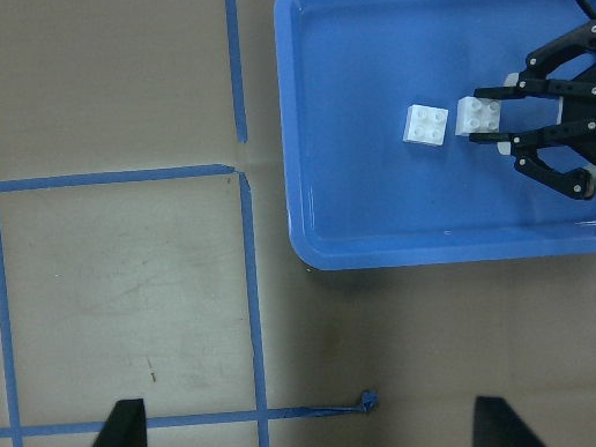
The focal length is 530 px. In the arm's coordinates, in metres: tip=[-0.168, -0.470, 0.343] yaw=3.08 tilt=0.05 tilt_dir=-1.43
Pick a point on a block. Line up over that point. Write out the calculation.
Block: at (425, 123)
Spot straight below the gripper: (288, 250)
Error right in the picture ≈ 0.124 m
Error up in the picture ≈ 0.117 m
Picture right, in the arm's axes = (cos(yaw), sin(yaw)) = (cos(3.08), sin(3.08)) = (-0.998, 0.062)
Picture up, in the arm's axes = (-sin(yaw), cos(yaw)) = (-0.062, -0.998)
Move = error right · picture right + error up · picture up = 0.124 · (-0.998, 0.062) + 0.117 · (-0.062, -0.998) = (-0.131, -0.109) m
New position = tip + move = (-0.168, -0.470) + (-0.131, -0.109) = (-0.299, -0.579) m
Length of the move = √((-0.131)² + (-0.109)²) = 0.170 m
Lined up before moving (within 0.02 m)? 0.170 ≥ 0.02, so no
